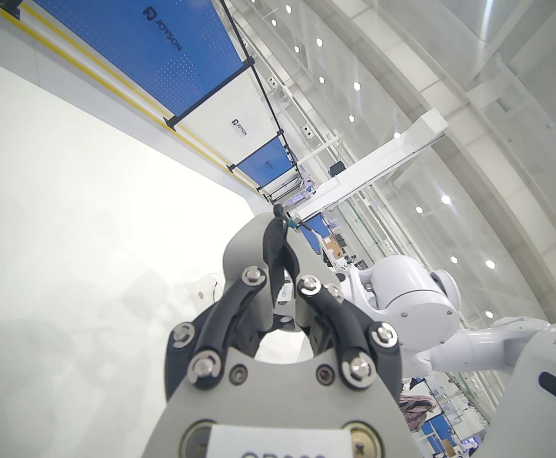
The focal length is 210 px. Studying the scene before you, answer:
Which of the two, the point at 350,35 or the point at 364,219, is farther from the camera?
the point at 364,219

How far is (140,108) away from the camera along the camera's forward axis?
183.3 cm

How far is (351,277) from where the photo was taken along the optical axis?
0.814 ft

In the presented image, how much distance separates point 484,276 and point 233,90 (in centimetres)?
605.2

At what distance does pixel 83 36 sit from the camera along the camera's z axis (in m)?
1.187

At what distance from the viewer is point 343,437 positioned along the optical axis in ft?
0.148

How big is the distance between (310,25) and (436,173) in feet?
15.471

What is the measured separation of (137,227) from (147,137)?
6.400 feet

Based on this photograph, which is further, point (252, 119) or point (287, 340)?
point (252, 119)

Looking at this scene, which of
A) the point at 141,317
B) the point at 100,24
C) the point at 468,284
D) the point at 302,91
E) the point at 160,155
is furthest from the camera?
the point at 302,91

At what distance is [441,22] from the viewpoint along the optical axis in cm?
282.3

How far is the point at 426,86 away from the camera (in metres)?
3.498

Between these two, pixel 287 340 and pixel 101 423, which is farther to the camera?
pixel 287 340

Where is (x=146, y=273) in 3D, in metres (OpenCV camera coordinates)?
(-0.181, 0.060, 0.268)

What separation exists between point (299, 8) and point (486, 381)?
10049mm

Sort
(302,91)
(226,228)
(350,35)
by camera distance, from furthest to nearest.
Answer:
1. (302,91)
2. (350,35)
3. (226,228)

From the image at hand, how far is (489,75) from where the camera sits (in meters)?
2.644

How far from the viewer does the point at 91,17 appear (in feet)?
3.649

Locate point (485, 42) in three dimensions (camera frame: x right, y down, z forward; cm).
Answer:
(278.3, -257.4, 241.8)

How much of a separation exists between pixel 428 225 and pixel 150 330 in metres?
6.291

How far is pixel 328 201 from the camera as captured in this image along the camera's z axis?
4746 mm

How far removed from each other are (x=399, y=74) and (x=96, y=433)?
5.260m

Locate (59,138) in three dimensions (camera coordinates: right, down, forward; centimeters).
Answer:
(-28.3, -11.5, 24.1)
